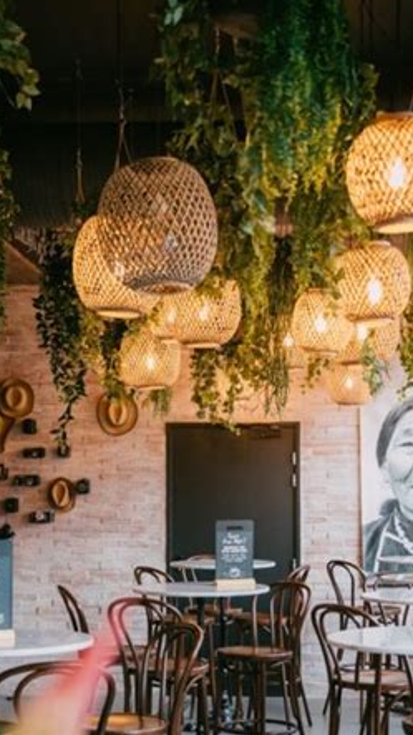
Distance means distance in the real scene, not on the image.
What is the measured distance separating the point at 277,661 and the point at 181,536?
322cm

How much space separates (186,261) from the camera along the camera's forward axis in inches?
151

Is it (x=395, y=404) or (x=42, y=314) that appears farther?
(x=395, y=404)

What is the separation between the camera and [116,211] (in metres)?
3.88

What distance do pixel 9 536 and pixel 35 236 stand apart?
2761 millimetres

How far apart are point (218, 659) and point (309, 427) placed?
2924 mm

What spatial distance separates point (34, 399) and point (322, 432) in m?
2.41

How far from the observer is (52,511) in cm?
920

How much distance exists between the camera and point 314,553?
8976 mm

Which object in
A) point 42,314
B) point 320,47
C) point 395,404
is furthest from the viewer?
point 395,404

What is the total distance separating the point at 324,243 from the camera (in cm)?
480

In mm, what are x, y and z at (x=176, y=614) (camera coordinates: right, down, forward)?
(-145, 1196, 5301)

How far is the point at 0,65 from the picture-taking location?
377 cm

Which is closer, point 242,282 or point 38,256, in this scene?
point 242,282

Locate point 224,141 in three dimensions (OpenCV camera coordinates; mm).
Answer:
(62, -764, 3927)

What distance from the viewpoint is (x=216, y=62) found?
3.52 metres

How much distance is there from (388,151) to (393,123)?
9cm

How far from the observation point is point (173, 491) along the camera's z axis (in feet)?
29.9

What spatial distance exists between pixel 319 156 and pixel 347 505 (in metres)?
5.60

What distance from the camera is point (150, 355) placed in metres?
6.59

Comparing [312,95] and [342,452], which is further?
[342,452]

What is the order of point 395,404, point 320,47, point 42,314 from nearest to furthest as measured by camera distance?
point 320,47 → point 42,314 → point 395,404

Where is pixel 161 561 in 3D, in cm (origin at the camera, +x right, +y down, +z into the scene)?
(-37, 159, 904)
